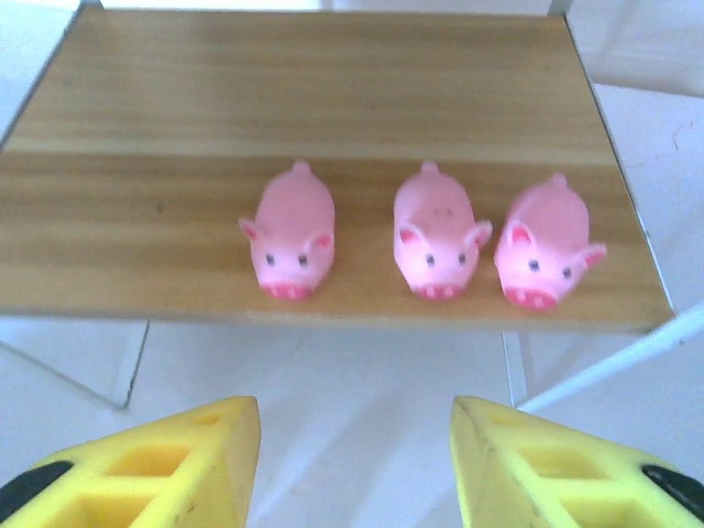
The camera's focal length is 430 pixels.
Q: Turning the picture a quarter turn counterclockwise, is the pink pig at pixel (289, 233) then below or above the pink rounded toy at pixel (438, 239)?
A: below
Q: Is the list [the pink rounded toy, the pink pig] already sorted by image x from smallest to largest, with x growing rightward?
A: no
